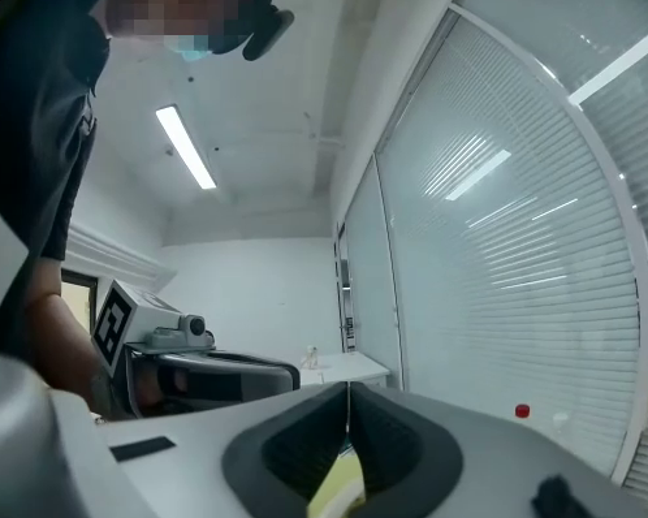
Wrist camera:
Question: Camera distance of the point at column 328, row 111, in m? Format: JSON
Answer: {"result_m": 2.17}

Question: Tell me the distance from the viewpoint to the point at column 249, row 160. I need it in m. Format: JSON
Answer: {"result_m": 2.73}

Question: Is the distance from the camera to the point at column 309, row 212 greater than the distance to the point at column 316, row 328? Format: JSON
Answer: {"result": true}

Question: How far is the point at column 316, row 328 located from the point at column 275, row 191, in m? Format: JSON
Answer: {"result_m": 2.47}

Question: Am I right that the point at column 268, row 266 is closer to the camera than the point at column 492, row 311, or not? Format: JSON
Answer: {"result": false}

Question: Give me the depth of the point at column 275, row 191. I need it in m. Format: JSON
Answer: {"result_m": 3.48}

